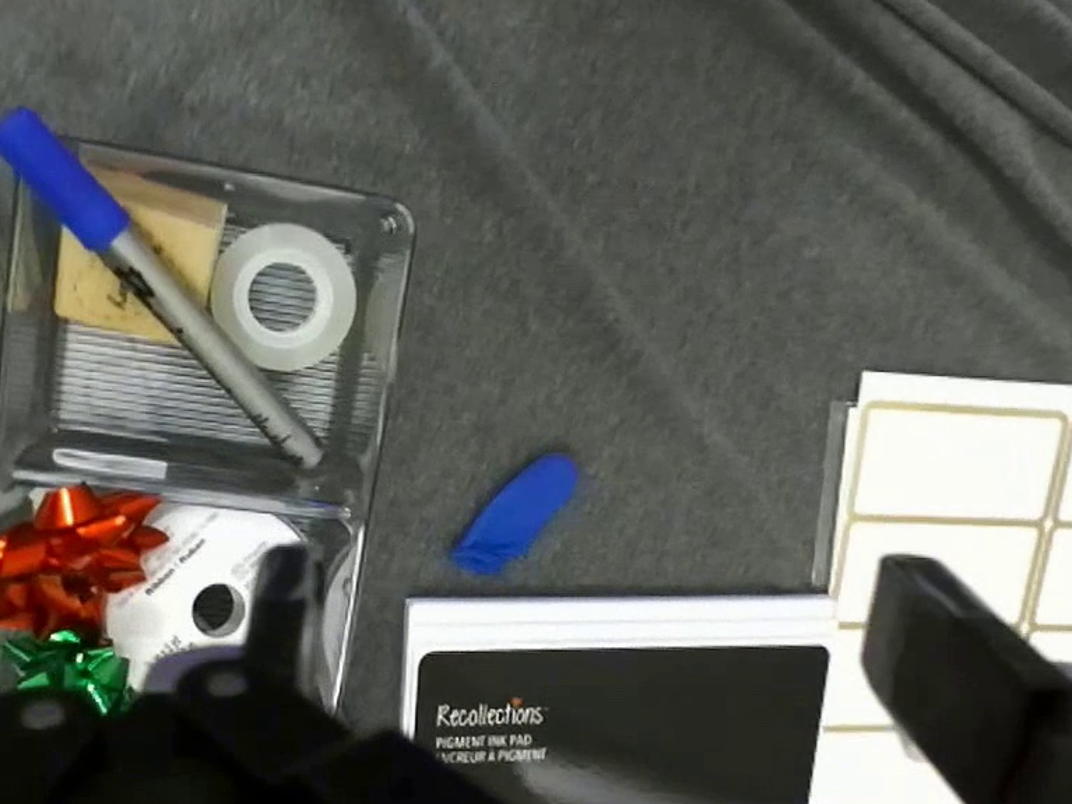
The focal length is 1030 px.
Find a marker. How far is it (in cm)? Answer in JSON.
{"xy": [18, 134], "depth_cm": 29.9}
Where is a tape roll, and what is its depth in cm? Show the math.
Location: (280, 243)
Edge pixels: (233, 243), (337, 347)
Apparent size = sqrt((337 - 233)^2 + (347 - 243)^2) = 147 px
Real size ≈ 5.3 cm
Distance from the camera = focal length * real size / apparent size = 1030 * 5.3 / 147 = 37.1 cm
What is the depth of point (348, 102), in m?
0.382
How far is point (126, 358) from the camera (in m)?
0.385
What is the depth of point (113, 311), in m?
0.358
